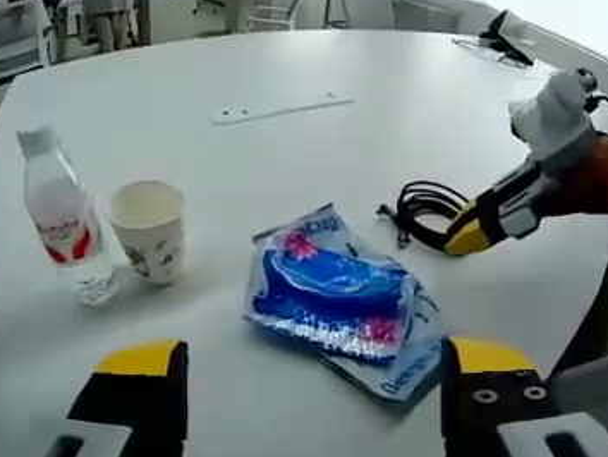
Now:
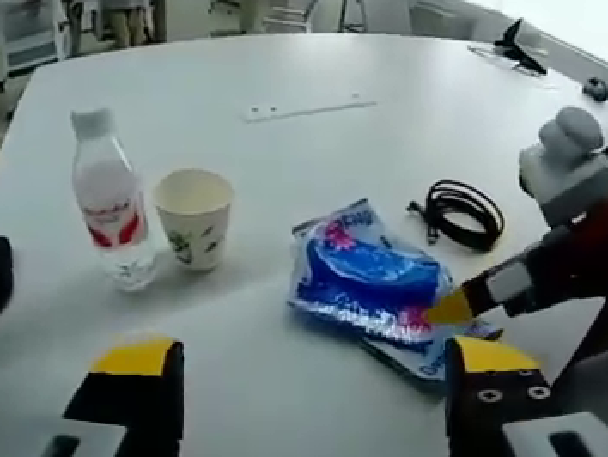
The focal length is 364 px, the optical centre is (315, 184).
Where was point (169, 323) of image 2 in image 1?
[128, 338]
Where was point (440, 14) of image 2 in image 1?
[425, 8]
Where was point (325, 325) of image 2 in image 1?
[283, 340]
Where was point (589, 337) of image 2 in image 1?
[574, 344]
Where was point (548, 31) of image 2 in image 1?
[534, 22]
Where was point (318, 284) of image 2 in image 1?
[275, 297]
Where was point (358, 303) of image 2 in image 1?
[316, 316]
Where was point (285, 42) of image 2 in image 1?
[265, 41]
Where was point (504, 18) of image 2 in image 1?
[489, 9]
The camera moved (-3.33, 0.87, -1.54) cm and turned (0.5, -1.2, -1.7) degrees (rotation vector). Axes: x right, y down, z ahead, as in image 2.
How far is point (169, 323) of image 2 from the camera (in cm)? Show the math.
In image 1: (128, 338)
Lens distortion: too large to triangulate
Estimated depth ~ 28.1 cm
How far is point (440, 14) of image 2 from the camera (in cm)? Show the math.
In image 1: (425, 8)
Lens distortion: too large to triangulate
Estimated depth ~ 242.6 cm
